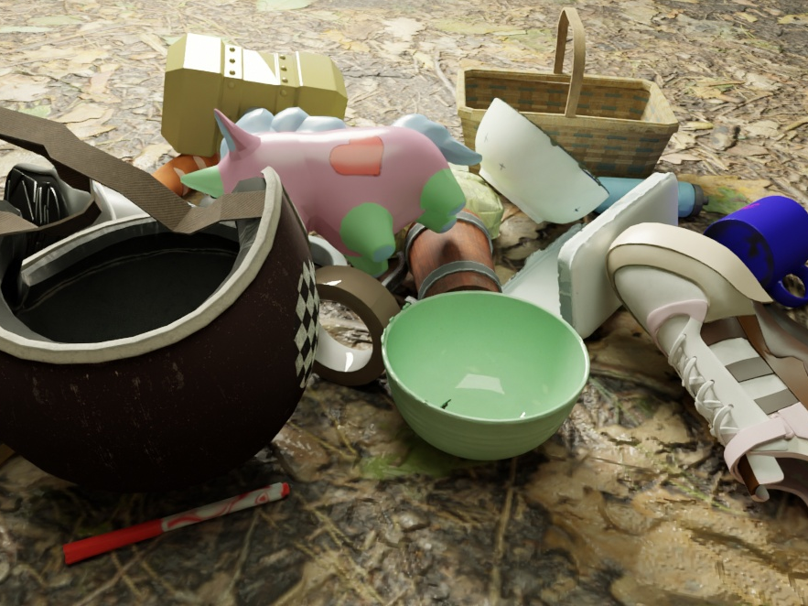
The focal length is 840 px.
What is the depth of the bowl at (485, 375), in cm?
62.1
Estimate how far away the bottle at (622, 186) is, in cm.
94.2
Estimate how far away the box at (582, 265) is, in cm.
78.1
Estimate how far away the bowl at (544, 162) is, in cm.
86.0
